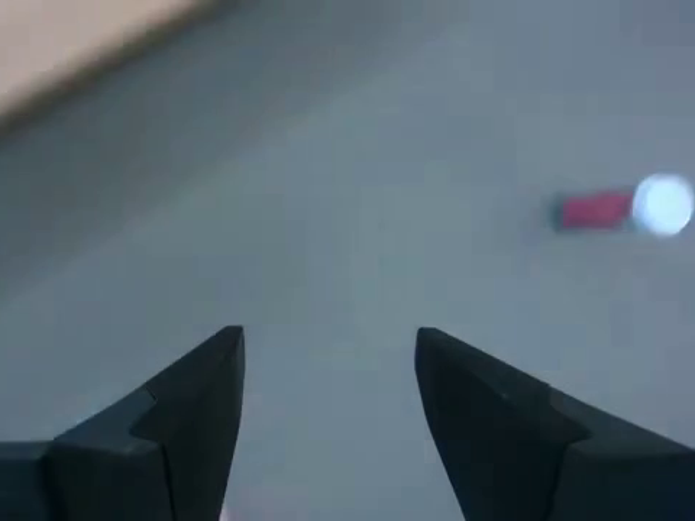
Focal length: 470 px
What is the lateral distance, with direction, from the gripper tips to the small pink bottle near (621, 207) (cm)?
right 15.7cm
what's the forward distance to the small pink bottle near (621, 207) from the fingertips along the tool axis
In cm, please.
13.4cm
